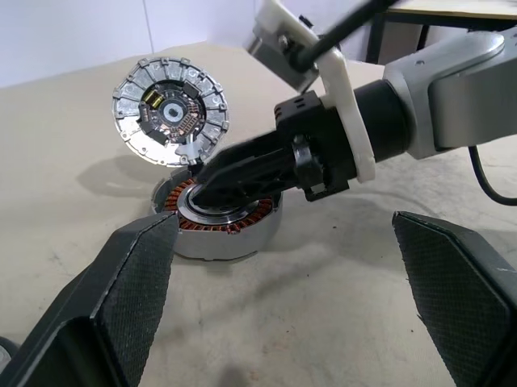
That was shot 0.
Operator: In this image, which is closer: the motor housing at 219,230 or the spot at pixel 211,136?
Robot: the motor housing at 219,230
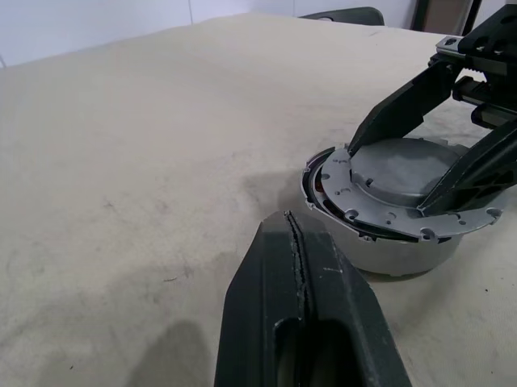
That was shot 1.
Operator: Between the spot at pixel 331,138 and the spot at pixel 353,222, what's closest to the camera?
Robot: the spot at pixel 353,222
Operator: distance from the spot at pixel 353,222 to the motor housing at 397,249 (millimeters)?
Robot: about 22mm
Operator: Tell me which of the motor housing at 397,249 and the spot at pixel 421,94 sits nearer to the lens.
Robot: the motor housing at 397,249
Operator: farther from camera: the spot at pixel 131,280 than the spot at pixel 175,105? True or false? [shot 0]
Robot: false
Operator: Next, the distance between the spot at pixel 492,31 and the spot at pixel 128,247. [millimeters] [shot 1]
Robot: about 216mm
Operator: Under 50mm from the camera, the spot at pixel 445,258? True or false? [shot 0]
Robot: false
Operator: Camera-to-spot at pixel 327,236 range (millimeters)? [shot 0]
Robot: about 223mm
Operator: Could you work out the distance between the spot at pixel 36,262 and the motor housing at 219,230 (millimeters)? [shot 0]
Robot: about 118mm
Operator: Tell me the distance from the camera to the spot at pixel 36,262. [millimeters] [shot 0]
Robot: about 198mm
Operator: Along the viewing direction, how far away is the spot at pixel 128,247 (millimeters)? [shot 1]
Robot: about 179mm
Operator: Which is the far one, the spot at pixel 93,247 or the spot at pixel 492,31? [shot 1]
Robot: the spot at pixel 93,247
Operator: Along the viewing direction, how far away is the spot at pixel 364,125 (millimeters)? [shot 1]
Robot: about 191mm
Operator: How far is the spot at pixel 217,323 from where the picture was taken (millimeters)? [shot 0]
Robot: about 168mm
